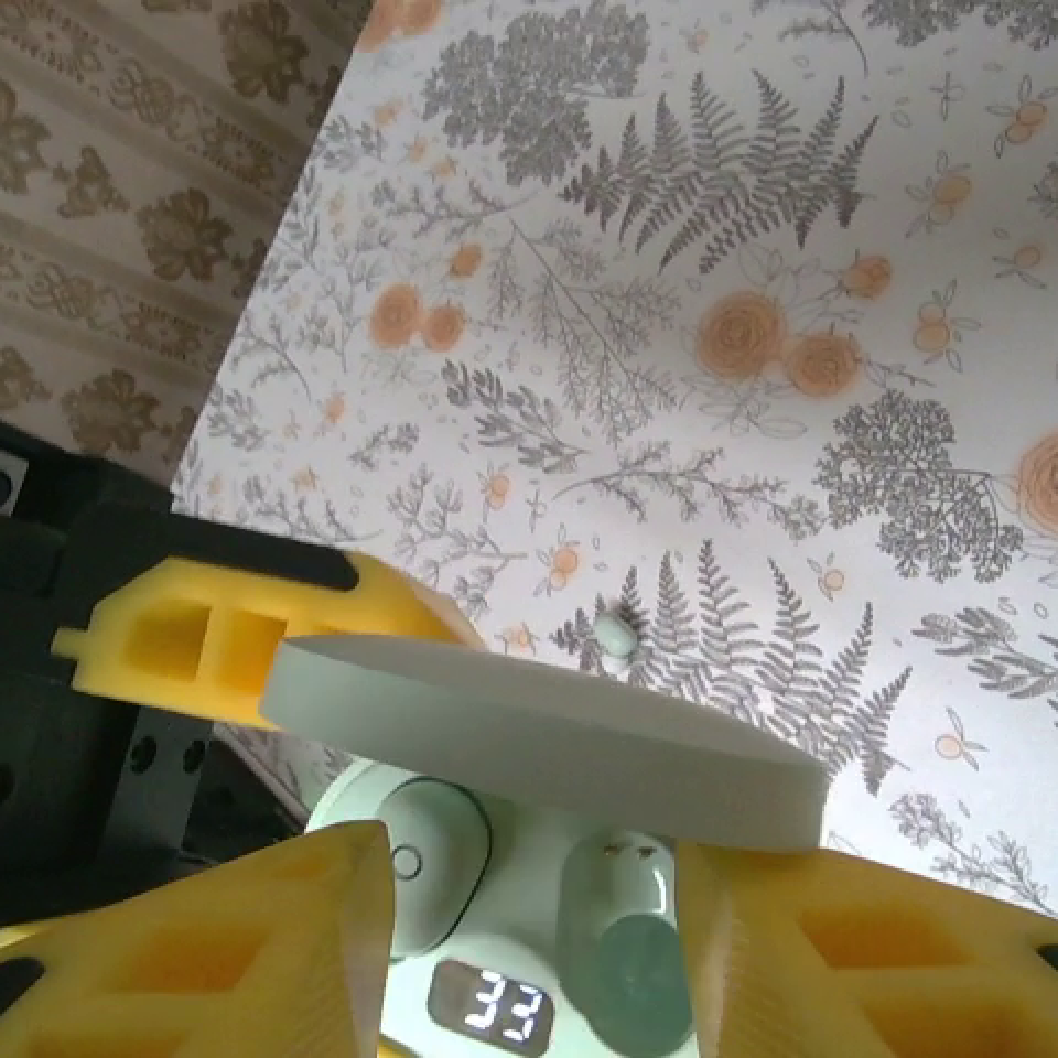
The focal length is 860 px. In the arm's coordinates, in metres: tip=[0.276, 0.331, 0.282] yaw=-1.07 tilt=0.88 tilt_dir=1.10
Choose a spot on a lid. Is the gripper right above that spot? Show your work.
Lid: at (512, 728)
Where the gripper would land: (583, 847)
Error right in the picture: about 0.010 m (measured parallel to the ground, though from here the point appears left of the landing spot)
Error up in the picture: about 0.013 m
Picture right, in the arm's axes = (cos(yaw), sin(yaw)) = (cos(-1.07), sin(-1.07)) = (0.480, -0.877)
Picture up, in the arm's axes = (-sin(yaw), cos(yaw)) = (0.877, 0.480)
Move = error right * picture right + error up * picture up = 0.010 * (0.480, -0.877) + 0.013 * (0.877, 0.480) = (0.016, -0.003) m
New position = tip + move = (0.276, 0.331) + (0.016, -0.003) = (0.292, 0.328) m
Length of the move = sqrt(0.016^2 + (-0.003)^2) = 0.016 m
Lined up (within 0.02 m)? 0.016 < 0.02, so yes
